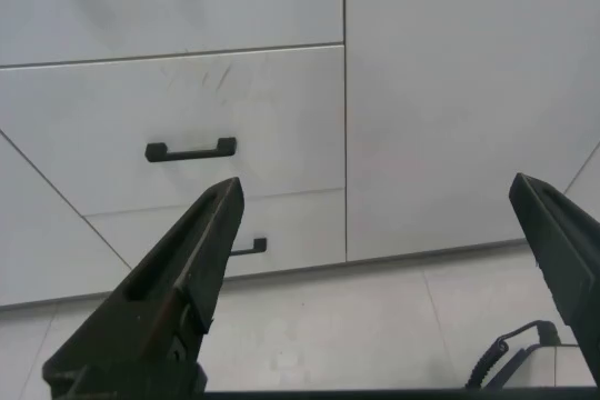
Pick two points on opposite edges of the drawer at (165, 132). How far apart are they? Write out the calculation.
True size: about 37.3 cm
Edges: (15, 144), (342, 120)
Apparent size = sqrt((342 - 15)^2 + (144 - 120)^2) = 328 px
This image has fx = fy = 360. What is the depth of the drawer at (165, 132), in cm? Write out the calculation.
Distance from the camera = focal length * true size / apparent size = 360 * 37.3 / 328 = 40.9 cm
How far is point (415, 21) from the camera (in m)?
0.36
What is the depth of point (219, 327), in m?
0.74
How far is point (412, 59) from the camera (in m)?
0.39
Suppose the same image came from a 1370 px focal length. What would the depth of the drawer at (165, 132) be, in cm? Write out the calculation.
Distance from the camera = focal length * true size / apparent size = 1370 * 37.3 / 328 = 155.8 cm
